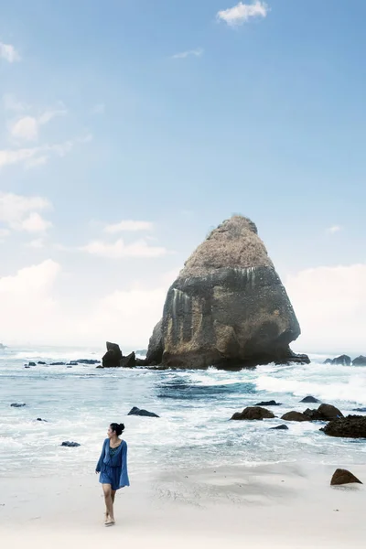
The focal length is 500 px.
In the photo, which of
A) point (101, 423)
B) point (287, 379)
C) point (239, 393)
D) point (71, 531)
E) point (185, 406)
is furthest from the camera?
point (287, 379)

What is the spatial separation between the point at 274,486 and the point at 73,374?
40315mm

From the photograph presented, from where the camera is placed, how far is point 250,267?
5709 centimetres

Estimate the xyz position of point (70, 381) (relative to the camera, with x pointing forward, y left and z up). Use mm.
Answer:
(40188, 8994, -8554)

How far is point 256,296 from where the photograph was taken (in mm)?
54969

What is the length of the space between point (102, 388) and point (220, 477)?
77.0ft

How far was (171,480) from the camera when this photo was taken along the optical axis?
1069 centimetres

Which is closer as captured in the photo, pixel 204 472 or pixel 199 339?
pixel 204 472

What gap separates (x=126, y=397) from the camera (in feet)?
91.5

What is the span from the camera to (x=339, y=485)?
34.4 ft

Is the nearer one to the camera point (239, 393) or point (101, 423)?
point (101, 423)

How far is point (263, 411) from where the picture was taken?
779 inches

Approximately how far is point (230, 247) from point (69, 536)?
177 feet

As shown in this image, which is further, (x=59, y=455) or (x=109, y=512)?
(x=59, y=455)

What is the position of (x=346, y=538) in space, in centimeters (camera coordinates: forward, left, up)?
(725, -236, -382)

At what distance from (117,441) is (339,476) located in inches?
207

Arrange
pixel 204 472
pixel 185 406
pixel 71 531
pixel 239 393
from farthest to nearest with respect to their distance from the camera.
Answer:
1. pixel 239 393
2. pixel 185 406
3. pixel 204 472
4. pixel 71 531

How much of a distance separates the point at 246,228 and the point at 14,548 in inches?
2272

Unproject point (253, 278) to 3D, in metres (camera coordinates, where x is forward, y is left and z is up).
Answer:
(56.25, -7.96, -0.46)

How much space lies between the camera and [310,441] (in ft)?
51.1

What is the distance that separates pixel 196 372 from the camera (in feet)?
163

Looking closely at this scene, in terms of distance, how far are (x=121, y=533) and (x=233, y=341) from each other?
153 ft

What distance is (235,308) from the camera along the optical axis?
54.6m
